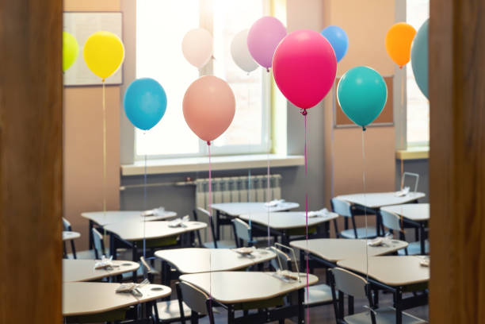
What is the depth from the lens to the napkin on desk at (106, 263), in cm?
427.3
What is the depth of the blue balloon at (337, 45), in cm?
571.5
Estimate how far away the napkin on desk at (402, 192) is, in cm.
678.5
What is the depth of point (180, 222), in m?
5.47
